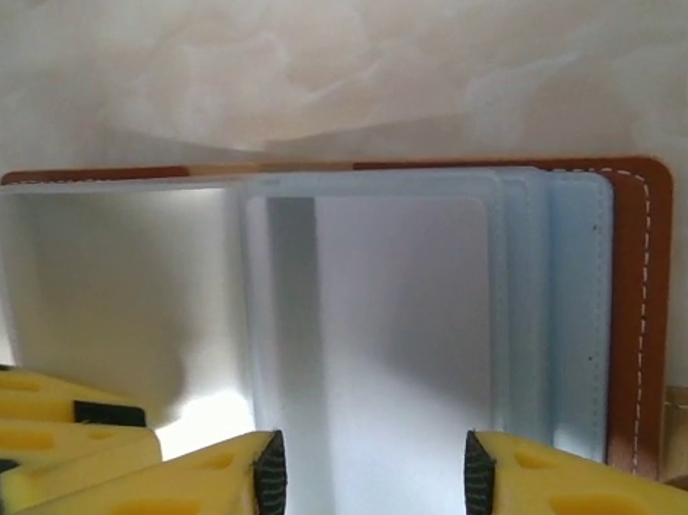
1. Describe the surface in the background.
It is a pale, cream-coloured surface with a mottled, marble-like pattern.
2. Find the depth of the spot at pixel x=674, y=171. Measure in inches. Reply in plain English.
I'd say 3.7 inches.
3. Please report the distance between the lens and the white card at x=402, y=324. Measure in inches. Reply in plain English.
That's 4.4 inches.
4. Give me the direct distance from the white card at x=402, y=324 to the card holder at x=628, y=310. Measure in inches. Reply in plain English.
Roughly 1.6 inches in a straight line.
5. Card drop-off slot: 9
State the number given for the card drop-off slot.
Slot 9
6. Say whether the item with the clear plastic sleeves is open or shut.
It is lying open.
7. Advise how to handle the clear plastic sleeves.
Grip them gently by the edge and turn them slowly so the thin plastic doesn't crease or tear.
